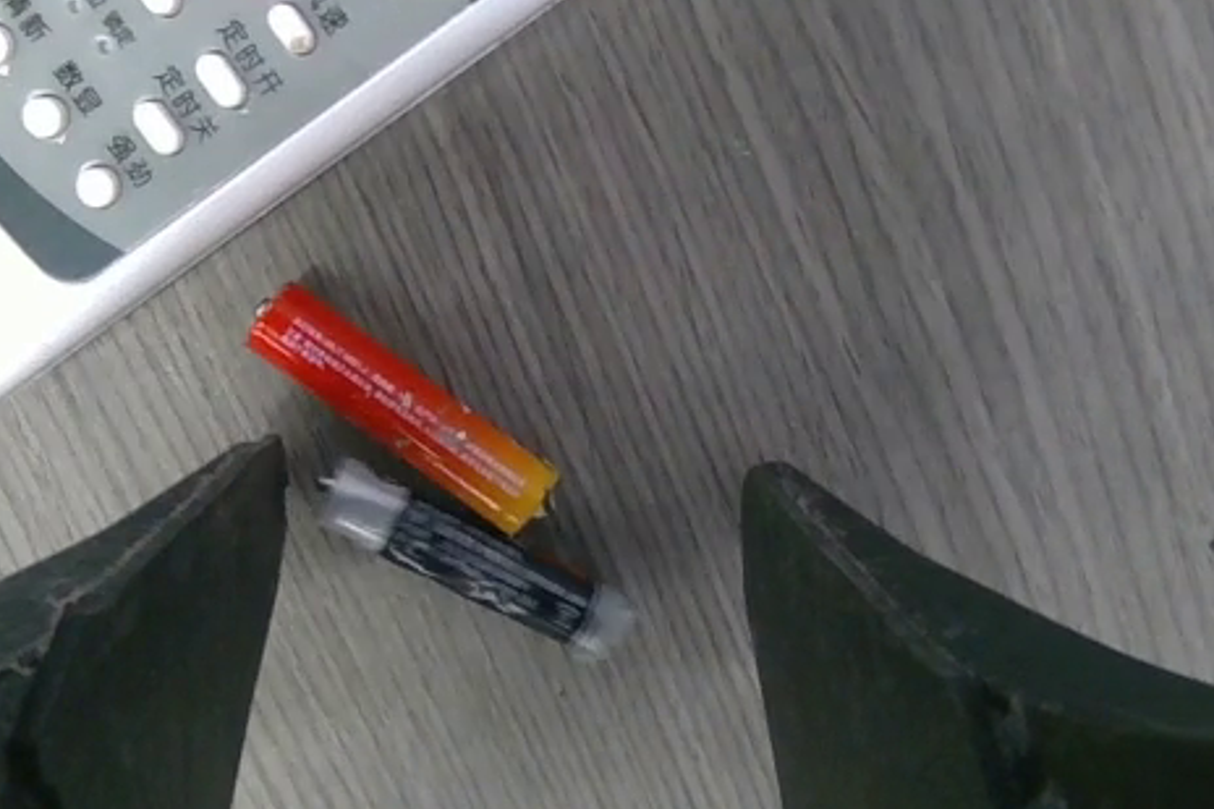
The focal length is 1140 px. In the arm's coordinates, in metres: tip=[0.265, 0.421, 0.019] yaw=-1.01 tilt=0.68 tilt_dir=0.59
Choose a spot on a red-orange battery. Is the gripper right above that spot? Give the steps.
Red-orange battery: at (380, 394)
Going straight down, the gripper lands at: (506, 474)
Error right in the image ≈ -0.016 m
Error up in the image ≈ 0.012 m
Image right, in the arm's axes = (cos(yaw), sin(yaw)) = (cos(-1.01), sin(-1.01)) = (0.532, -0.847)
Image up, in the arm's axes = (-sin(yaw), cos(yaw)) = (0.847, 0.532)
Move = error right × image right + error up × image up = -0.016 × (0.532, -0.847) + 0.012 × (0.847, 0.532) = (0.002, 0.020) m
Target = tip + move = (0.265, 0.421) + (0.002, 0.020) = (0.267, 0.441) m
Length of the move = √(0.002² + 0.020²) = 0.02010 m
Lined up (within 0.02 m)? 0.02010 ≥ 0.02, so no
